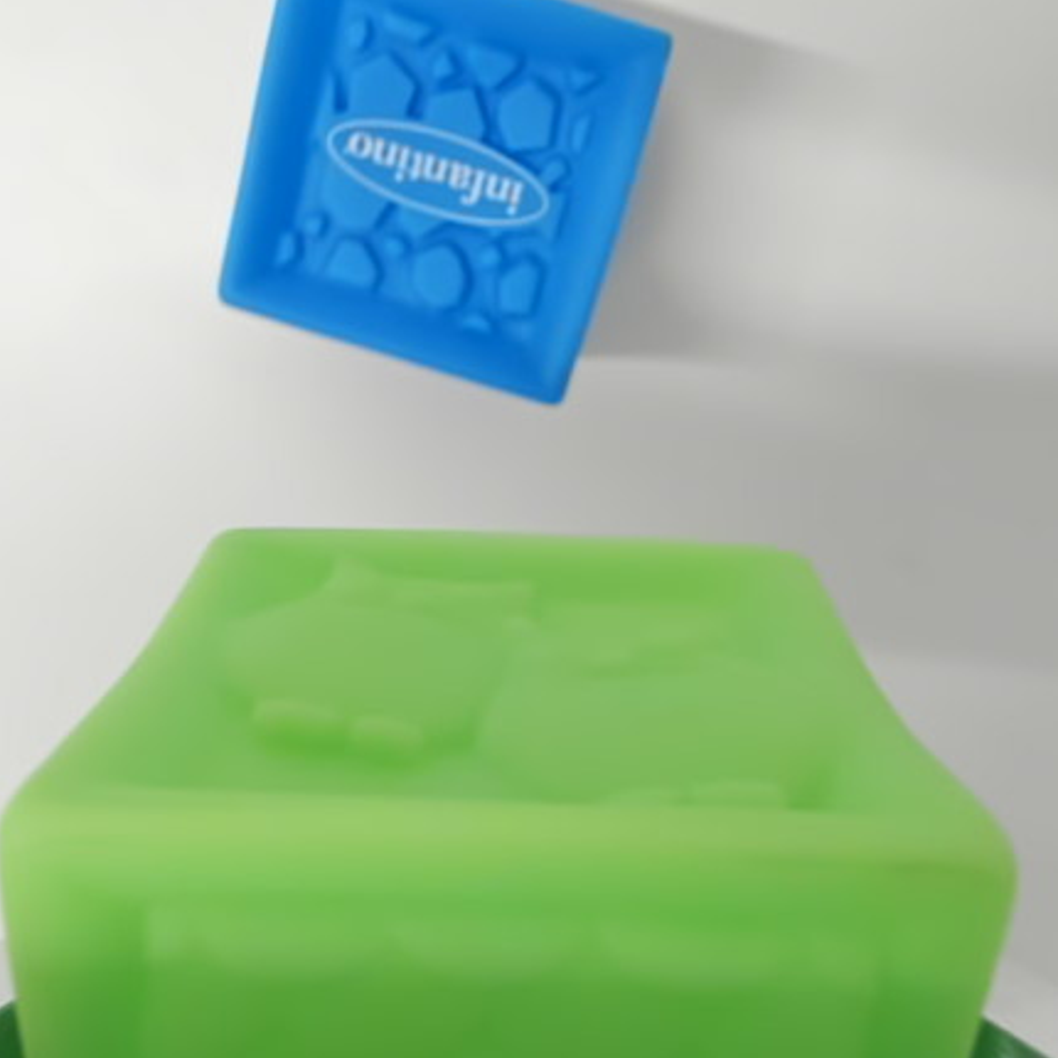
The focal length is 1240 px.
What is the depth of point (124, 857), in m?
0.069
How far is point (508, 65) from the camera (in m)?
0.174
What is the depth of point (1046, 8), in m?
0.219
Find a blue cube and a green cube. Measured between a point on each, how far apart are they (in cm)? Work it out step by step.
Blue cube: pixel (449, 131), depth ~ 17.7 cm
Green cube: pixel (444, 832), depth ~ 7.0 cm
Gap in the image plane ~ 7.5 cm
Depth gap = 17.7 - 7.0 = 10.7 cm
Distance = sqrt(gap in the image plane**2 + depth gap**2) = sqrt(7.5**2 + 10.7**2) = 13.1 cm
